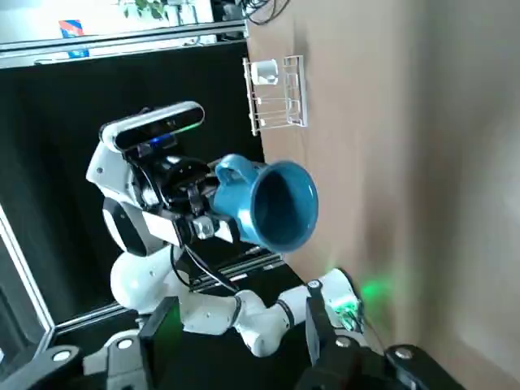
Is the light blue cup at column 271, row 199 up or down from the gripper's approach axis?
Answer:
up
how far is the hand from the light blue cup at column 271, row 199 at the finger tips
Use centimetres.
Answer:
16.5 centimeters
